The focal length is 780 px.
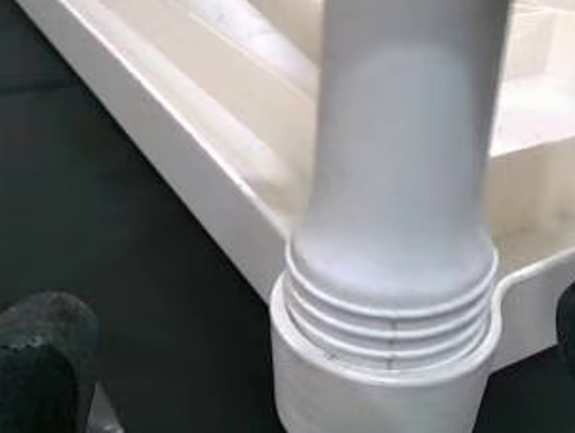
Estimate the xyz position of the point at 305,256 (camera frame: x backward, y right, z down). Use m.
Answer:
(-0.168, 0.004, 0.009)

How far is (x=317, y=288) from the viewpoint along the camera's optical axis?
0.166m

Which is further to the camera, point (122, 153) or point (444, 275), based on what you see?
point (122, 153)

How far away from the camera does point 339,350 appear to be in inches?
6.61

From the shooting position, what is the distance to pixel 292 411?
0.623ft

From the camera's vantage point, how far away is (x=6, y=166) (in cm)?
32.8

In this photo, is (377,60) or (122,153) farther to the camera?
(122,153)

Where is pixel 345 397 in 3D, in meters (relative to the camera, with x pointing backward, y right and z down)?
(-0.173, 0.013, 0.041)

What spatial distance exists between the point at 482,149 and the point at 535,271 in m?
0.057

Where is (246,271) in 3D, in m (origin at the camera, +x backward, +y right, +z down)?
(-0.246, -0.013, 0.018)

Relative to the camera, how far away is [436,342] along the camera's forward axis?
0.539 ft

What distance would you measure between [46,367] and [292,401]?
11.3 centimetres

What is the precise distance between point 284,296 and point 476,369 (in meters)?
0.046

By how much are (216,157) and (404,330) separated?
0.326 ft

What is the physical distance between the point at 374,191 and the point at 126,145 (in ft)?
0.686

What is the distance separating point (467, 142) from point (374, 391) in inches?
2.30

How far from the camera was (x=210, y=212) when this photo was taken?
0.262m

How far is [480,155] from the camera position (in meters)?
0.152

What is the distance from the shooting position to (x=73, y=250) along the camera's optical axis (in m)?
0.278

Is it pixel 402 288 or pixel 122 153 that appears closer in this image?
pixel 402 288

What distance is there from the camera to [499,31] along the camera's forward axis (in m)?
0.137
